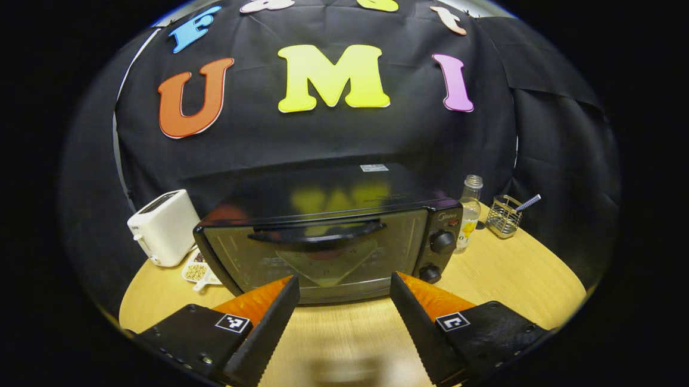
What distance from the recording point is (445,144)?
1.999 feet

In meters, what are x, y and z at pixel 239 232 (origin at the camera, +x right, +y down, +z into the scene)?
(-0.112, 0.046, 0.177)

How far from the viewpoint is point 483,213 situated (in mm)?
477

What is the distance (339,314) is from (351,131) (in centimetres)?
52.7

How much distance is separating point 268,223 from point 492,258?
17.10 inches

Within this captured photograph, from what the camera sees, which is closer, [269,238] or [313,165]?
[269,238]

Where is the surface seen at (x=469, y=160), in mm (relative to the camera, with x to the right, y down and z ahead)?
(512, -157, 651)

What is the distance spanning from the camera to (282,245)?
0.170m

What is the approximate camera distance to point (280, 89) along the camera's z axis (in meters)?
0.472

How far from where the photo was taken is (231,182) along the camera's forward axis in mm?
509

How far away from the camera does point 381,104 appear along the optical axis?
53.7cm

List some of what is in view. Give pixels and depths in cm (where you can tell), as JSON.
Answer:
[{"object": "light wooden table", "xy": [503, 277]}, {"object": "black electric oven", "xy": [330, 242], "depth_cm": 16.9}]

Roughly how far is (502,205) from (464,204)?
0.175 m

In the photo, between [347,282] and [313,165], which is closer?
[347,282]

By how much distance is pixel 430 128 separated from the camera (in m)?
0.579

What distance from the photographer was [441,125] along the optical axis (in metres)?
0.580

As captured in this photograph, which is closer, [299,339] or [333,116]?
[299,339]

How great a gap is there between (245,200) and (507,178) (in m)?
1.088
